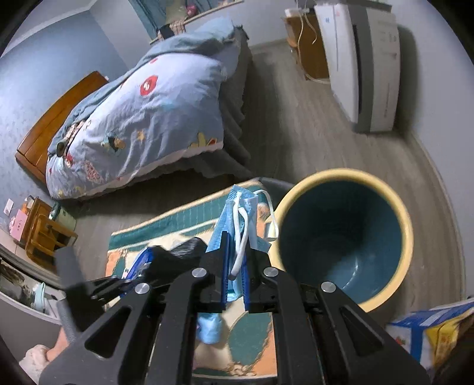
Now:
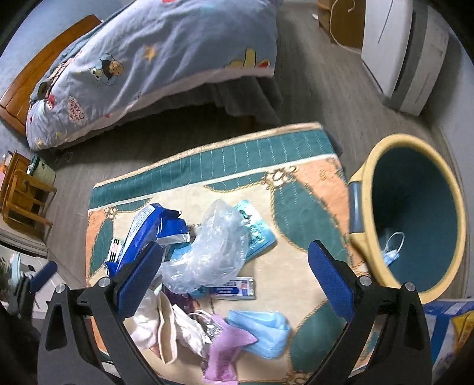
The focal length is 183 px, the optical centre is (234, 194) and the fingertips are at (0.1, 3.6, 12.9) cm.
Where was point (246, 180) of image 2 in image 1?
[202, 229]
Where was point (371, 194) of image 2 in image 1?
[281, 229]
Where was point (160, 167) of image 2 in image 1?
[153, 222]
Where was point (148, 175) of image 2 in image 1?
[147, 228]
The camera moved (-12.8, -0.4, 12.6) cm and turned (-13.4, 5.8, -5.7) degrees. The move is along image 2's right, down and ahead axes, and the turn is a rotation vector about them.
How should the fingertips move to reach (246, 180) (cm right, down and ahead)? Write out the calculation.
In image 1: (202, 229)
Lens distortion: small
Without the rotation = (202, 229) rotated by (13.4, -5.8, 5.7) degrees = (182, 182)
Disparity in x = 182 − 246 = -64 px
Pixels from centre = 182 − 234 = -52 px
Depth = (focal length × move right − pixels from centre × move ahead) ÷ disparity = (183 × (-12.8) − (-52) × 12.6) ÷ (-64) = (-2342.4 − (-655.2)) ÷ (-64) = -1687.2 ÷ (-64) = 26.4 cm
Right of the camera = (x − centre x) × depth ÷ focal length = (246 − 234) × 26.4 ÷ 183 = 1.7 cm
Down from the camera = (y − centre y) × depth ÷ focal length = (180 − 194) × 26.4 ÷ 183 = -2.0 cm
Offset = (right, down, depth) − fingertips = (1.7, -2.0, 26.4) − (0.1, 3.6, 12.9) = (1.6, -5.6, 13.5) cm
If I closed now, would that point be between the fingertips? no
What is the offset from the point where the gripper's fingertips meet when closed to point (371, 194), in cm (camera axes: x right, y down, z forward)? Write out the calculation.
In image 1: (281, 229)
Lens distortion: too large to triangulate
Depth ≈ 17.6 cm
Right of the camera ≈ 16.7 cm
Down from the camera ≈ 0.0 cm
Offset = (right, down, depth) − fingertips = (16.7, 0.0, 17.6) − (0.1, 3.6, 12.9) = (16.6, -3.6, 4.7) cm
If I closed now, would that point be between the fingertips? no
